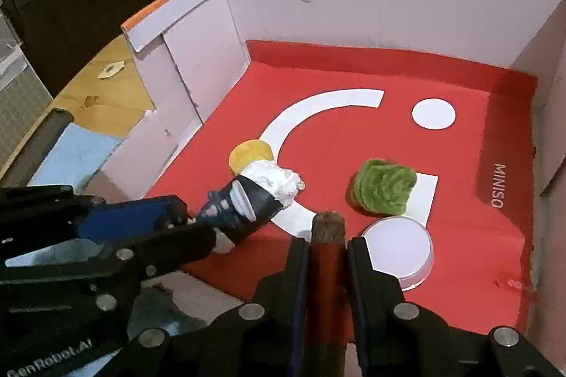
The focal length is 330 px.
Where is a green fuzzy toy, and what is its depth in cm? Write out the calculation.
Location: (382, 187)
Edges: (354, 178), (409, 196)
Apparent span = √((409 - 354)² + (196 - 178)²) = 58 px
True span ≈ 3.2 cm
Distance = focal length × true span / apparent span = 330 × 3.2 / 58 = 18.2 cm
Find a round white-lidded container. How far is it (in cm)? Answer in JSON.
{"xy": [400, 244], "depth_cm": 15.7}
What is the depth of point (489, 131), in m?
0.21
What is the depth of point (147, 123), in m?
0.21
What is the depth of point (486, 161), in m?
0.20
